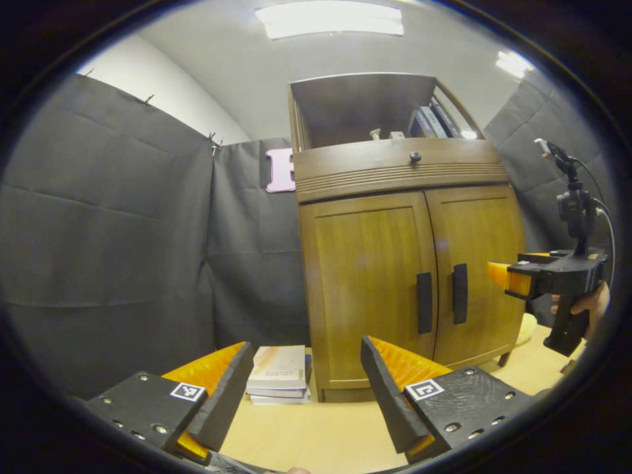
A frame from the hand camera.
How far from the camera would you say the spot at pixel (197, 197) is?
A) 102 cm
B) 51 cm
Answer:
A) 102 cm
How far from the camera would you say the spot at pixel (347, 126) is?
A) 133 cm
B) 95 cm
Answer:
B) 95 cm
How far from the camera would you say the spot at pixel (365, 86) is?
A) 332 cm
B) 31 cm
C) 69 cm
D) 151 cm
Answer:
C) 69 cm
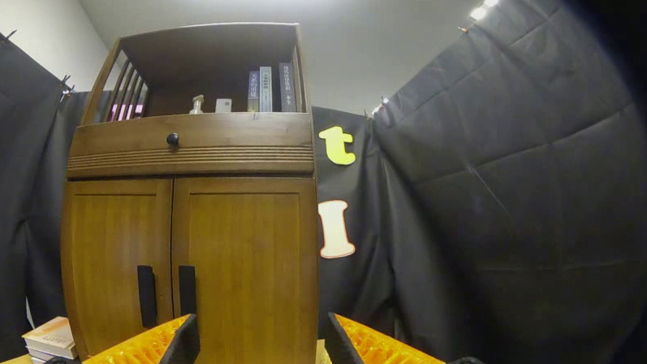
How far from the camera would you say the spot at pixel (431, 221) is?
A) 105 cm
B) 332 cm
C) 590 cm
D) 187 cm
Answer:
A) 105 cm
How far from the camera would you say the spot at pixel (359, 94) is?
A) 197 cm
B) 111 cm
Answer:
A) 197 cm
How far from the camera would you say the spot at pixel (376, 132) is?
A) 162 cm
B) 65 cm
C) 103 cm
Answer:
A) 162 cm
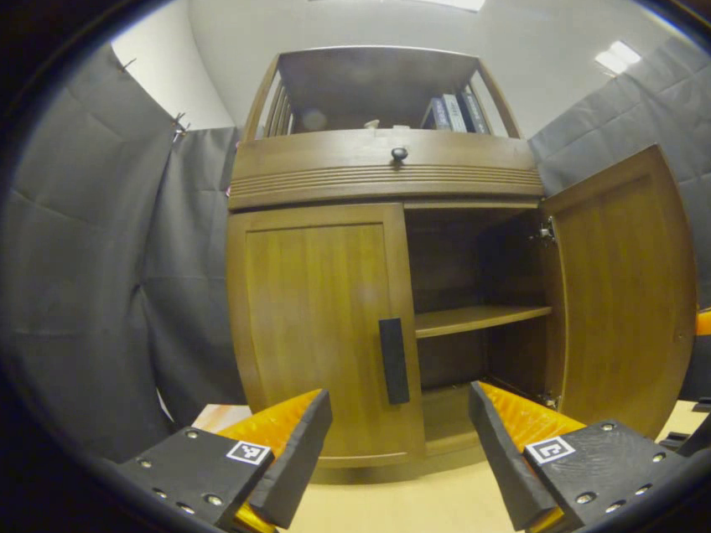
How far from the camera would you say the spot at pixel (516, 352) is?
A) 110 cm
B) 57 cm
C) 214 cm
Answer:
B) 57 cm
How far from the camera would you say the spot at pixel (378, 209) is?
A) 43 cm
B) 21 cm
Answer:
A) 43 cm
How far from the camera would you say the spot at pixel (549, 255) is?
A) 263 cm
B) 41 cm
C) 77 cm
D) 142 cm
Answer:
B) 41 cm
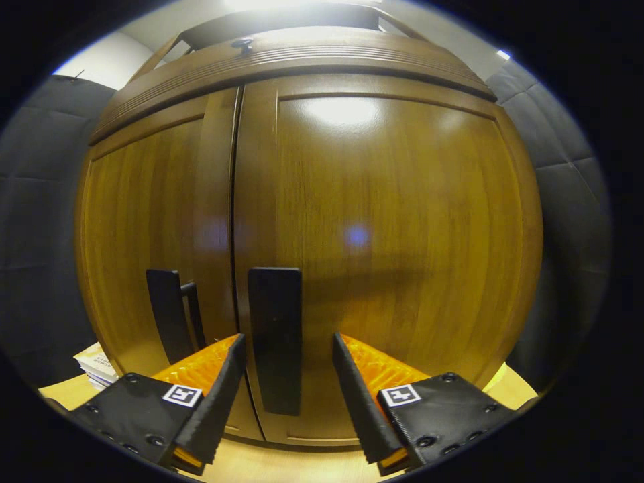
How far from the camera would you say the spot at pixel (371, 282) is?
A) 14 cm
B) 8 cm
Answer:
A) 14 cm
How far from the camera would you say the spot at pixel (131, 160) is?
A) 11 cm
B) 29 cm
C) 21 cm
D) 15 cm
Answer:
D) 15 cm
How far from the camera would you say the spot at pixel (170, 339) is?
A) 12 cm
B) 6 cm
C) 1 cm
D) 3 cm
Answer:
A) 12 cm
